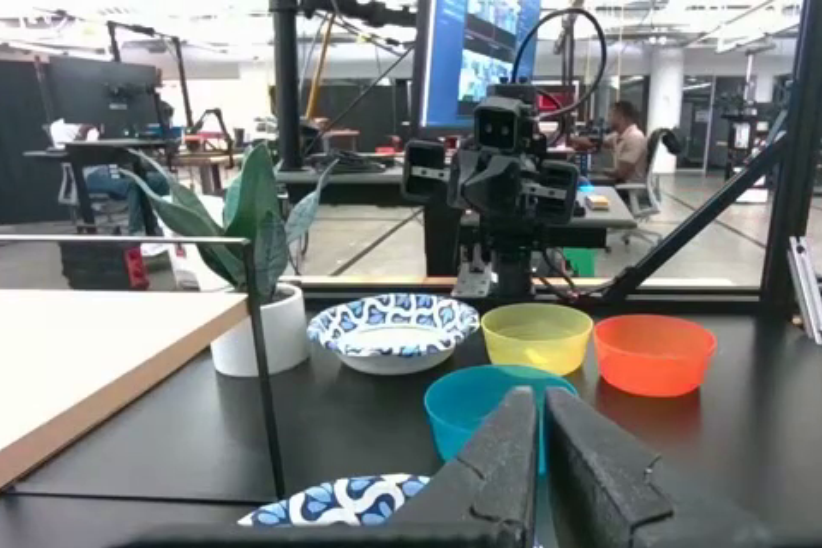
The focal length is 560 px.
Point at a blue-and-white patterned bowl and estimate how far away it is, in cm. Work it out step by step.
Location: (391, 333)
Opposite edges: (309, 333), (471, 333)
Size in pixels = 471 - 309 = 162 px
Real size ≈ 17.3 cm
Distance from the camera = focal length · real size / size in pixels = 560 · 17.3 / 162 = 59.8 cm
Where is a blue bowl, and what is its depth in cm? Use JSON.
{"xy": [463, 396], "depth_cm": 46.4}
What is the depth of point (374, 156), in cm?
130.3
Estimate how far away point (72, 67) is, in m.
3.876
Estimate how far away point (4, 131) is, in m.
4.176
